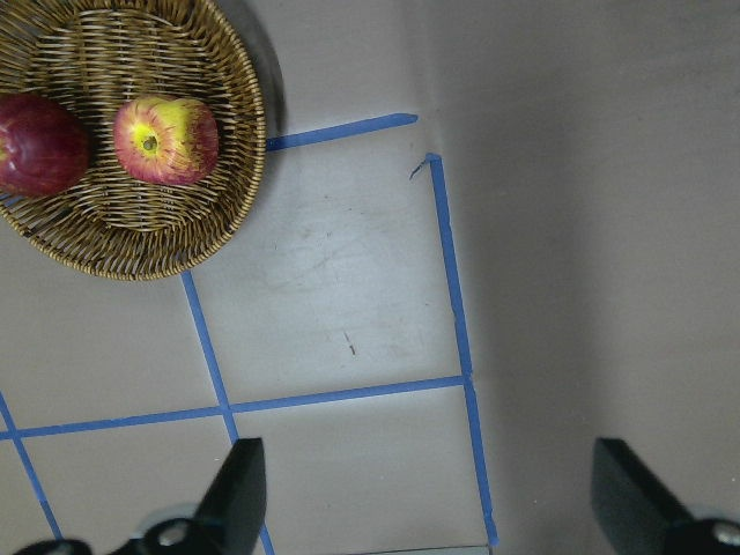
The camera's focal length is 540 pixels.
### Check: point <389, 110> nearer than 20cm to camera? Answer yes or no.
No

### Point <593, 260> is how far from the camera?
~45.5cm

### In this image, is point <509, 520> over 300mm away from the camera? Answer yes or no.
Yes

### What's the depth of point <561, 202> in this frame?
~44.3cm

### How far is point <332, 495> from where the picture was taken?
~55.3cm

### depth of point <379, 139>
~44.1cm

